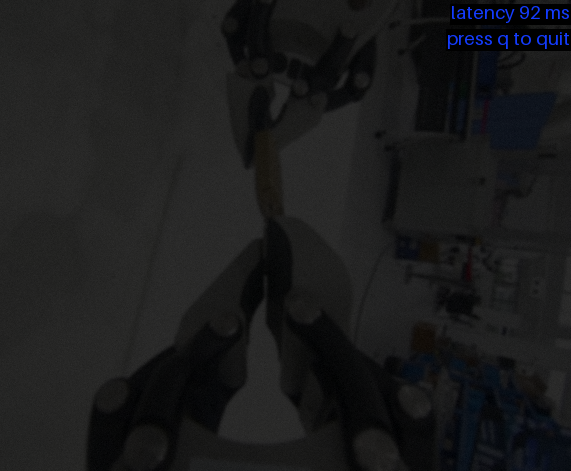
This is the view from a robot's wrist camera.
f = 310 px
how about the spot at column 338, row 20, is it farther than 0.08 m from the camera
Yes.
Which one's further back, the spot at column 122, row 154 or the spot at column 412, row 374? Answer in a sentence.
Measured from the camera, the farther of the spot at column 122, row 154 and the spot at column 412, row 374 is the spot at column 412, row 374.
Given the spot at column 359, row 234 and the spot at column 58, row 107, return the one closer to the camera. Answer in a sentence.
When the spot at column 359, row 234 and the spot at column 58, row 107 are compared by distance to the camera, the closer is the spot at column 58, row 107.
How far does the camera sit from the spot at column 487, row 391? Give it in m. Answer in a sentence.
The estimated depth of the spot at column 487, row 391 from the camera is 3.65 m.
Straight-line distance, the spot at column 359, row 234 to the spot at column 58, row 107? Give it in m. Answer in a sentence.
As the crow flies, the spot at column 359, row 234 to the spot at column 58, row 107 is 2.51 m.
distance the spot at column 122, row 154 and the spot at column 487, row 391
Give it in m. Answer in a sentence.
A string stretched from the spot at column 122, row 154 to the spot at column 487, row 391 would measure 4.59 m.
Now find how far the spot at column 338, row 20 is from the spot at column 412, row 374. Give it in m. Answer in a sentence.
Taking depth into account, the spot at column 412, row 374 and the spot at column 338, row 20 are 3.90 m apart.
